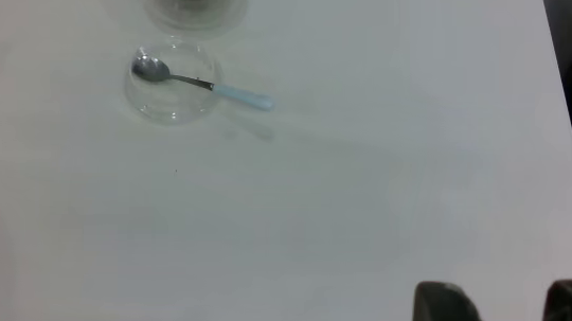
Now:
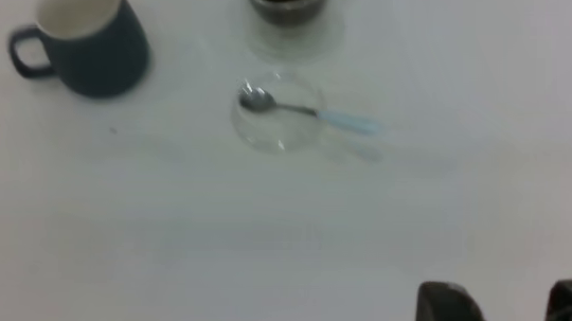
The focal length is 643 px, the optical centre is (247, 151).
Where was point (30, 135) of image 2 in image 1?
out of view
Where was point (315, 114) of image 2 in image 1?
[210, 88]
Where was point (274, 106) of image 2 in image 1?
[169, 77]
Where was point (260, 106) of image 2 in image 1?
[153, 75]
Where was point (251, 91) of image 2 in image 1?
[145, 60]
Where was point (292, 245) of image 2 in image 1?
[178, 219]
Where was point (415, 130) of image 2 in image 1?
[309, 112]
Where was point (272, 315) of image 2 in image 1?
[152, 289]
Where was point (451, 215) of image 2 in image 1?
[337, 196]
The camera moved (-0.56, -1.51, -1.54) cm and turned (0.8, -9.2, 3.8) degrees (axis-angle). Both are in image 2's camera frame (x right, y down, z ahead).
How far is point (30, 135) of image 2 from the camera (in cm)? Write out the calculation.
Match in image 1: out of view, so can't triangulate
Estimated depth ~ 61.7 cm
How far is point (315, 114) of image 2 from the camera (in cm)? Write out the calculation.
Match in image 1: (210, 88)
Lens distortion: small
Without the rotation = (210, 88) rotated by (-0.8, 9.2, -3.8) degrees = (310, 96)
Parallax in y = 96 - 114 = -18 px
Pixels from centre = 96 - 151 = -55 px
Depth = (focal length * move down - pixels from centre * move ahead) / parallax = (643 * (-1.51) - (-55) * (-1.54)) / (-18) = (-970.93 - 84.7) / (-18) = -1055.63 / (-18) = 58.6 cm
